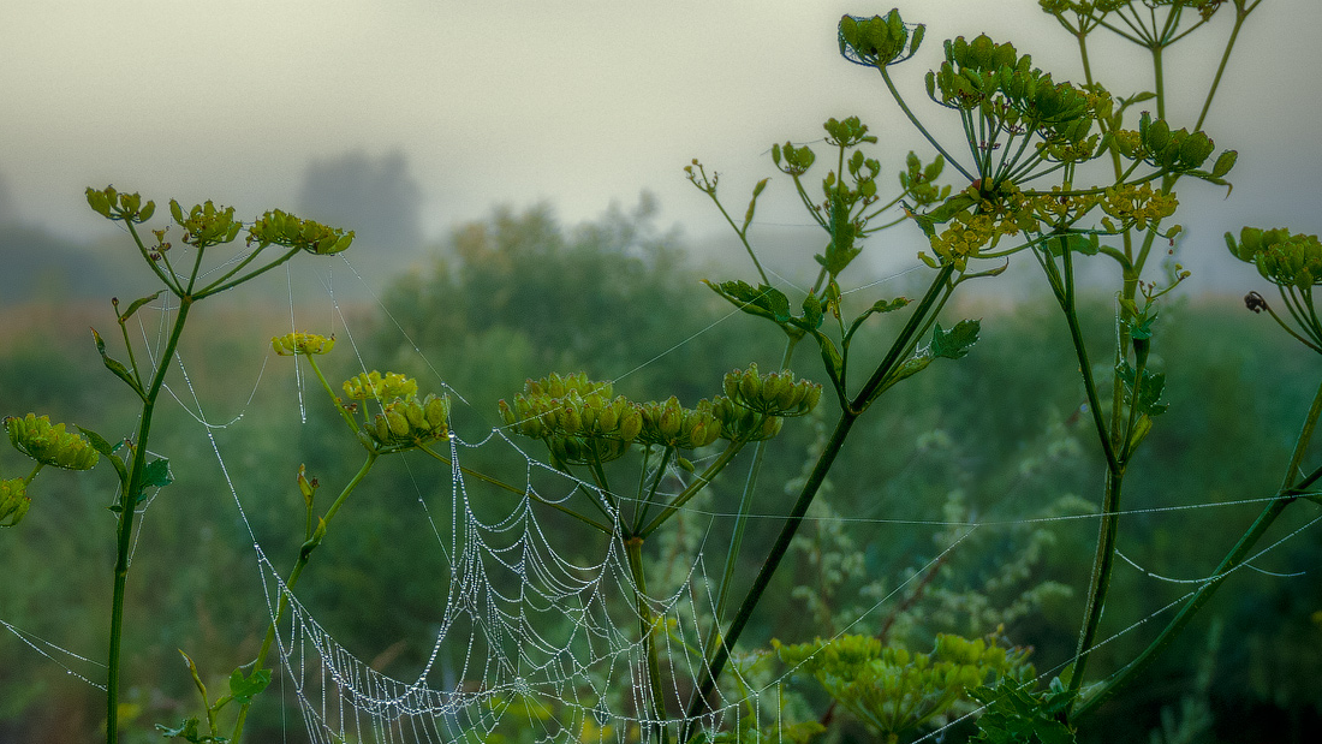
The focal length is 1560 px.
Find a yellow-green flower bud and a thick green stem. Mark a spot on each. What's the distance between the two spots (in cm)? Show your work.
Yellow-green flower bud: at (298, 233), depth: about 39.5 cm
Thick green stem: at (119, 597), depth: about 37.8 cm
Difference across the image: about 10.1 cm
Depth difference = 39.5 - 37.8 = 1.7 cm
Distance = sqrt(difference across the image^2 + depth difference^2) = sqrt(10.1^2 + 1.7^2) = 10.2 cm
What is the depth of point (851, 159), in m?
0.418
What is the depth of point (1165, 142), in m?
0.395
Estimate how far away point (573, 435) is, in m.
0.416
